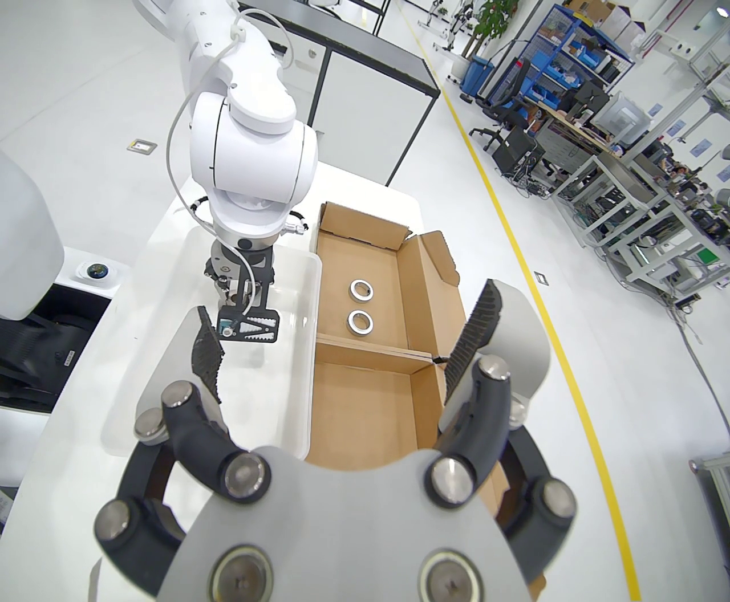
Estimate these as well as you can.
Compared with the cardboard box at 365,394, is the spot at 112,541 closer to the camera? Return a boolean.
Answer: True
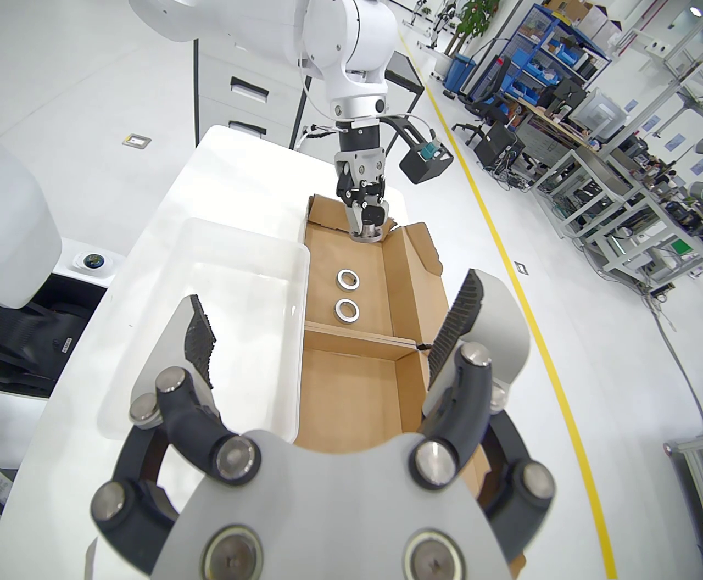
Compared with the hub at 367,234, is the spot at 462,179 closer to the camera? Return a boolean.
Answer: False
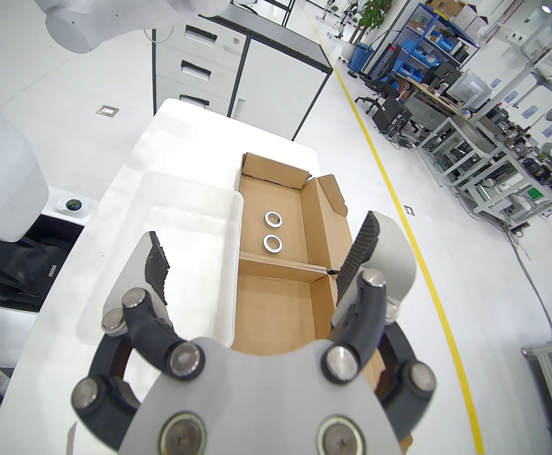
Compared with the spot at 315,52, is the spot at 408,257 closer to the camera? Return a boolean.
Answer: True
